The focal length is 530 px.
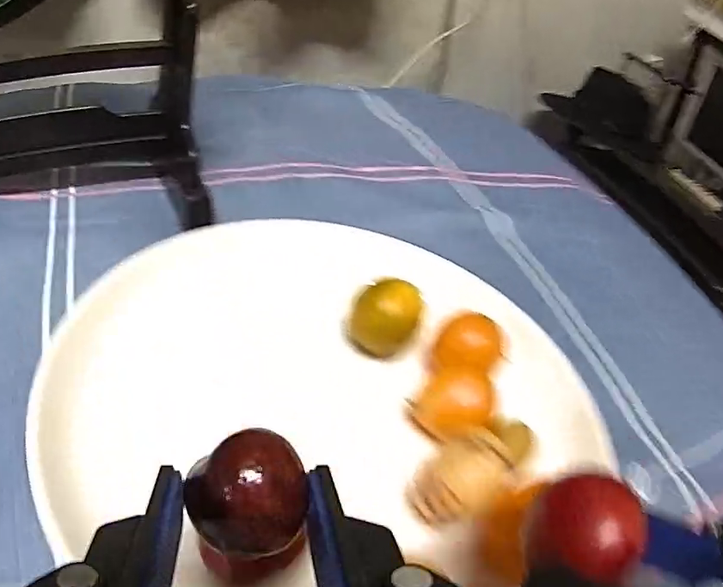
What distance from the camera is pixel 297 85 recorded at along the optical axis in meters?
0.535

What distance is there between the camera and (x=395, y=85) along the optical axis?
109.0cm

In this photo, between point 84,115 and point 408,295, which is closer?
point 408,295

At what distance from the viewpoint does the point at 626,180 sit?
1.090m

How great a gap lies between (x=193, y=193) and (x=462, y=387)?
0.683ft

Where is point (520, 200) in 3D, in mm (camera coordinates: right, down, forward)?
(141, -81, 443)

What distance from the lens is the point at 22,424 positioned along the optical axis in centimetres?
18.5

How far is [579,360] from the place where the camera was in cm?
31.2

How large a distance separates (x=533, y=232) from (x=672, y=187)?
2.667ft

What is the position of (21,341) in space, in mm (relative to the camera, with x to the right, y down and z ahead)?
(-164, 21, 219)

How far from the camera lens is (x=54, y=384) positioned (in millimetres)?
175

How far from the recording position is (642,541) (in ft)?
0.414

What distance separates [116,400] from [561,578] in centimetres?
18.0

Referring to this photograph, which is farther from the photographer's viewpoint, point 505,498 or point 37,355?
point 37,355

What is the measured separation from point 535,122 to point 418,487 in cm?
132.6

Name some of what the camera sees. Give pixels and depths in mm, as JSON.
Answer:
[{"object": "dark red plum", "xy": [248, 499], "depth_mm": 103}, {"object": "white plate", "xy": [173, 332], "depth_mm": 236}]

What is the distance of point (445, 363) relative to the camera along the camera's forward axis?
0.247m

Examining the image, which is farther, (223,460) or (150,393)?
(150,393)
